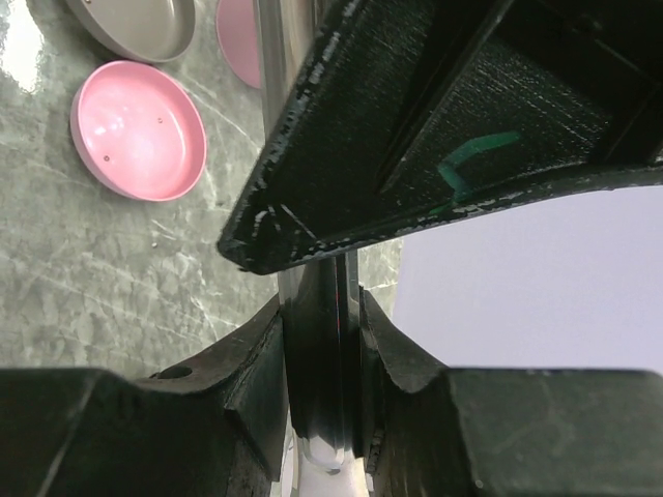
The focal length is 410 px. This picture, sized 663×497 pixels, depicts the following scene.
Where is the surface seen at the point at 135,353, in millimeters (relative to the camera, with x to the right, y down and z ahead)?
(-188, 99, 372)

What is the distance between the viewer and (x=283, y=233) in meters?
0.09

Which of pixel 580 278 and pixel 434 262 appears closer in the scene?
pixel 580 278

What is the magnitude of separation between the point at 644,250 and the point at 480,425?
24.51 inches

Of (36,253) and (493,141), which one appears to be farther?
(36,253)

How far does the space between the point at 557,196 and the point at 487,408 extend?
59mm

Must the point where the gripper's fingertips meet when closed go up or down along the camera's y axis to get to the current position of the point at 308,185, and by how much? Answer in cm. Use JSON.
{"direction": "up", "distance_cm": 3.1}

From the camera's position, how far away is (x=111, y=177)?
0.987 ft

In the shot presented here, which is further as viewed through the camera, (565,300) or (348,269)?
(565,300)

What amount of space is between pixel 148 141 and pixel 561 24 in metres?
0.35

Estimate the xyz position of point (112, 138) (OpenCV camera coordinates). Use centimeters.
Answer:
(-18.3, -8.7, 32.6)

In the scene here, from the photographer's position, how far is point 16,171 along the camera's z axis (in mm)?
290

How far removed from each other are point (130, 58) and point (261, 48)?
296mm

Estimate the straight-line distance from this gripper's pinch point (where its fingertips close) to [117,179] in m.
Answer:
0.26

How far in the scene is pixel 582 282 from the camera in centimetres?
55.9

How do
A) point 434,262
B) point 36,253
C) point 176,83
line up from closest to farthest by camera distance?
point 36,253 < point 176,83 < point 434,262

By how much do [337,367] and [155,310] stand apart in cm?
32.5

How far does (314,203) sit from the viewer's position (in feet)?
0.28

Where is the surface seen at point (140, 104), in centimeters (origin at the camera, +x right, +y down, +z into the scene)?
(-16.9, -12.1, 34.4)

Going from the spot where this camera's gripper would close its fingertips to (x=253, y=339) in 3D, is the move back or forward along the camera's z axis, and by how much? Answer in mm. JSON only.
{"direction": "back", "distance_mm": 54}

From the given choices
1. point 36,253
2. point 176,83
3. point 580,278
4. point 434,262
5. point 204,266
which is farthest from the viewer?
point 434,262

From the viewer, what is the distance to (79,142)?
29.1cm

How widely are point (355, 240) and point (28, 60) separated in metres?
0.33

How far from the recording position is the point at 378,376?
72 mm

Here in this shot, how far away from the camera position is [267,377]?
89 millimetres

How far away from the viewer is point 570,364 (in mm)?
556

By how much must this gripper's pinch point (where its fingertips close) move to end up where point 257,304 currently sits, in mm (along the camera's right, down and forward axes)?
(-91, 51, 330)
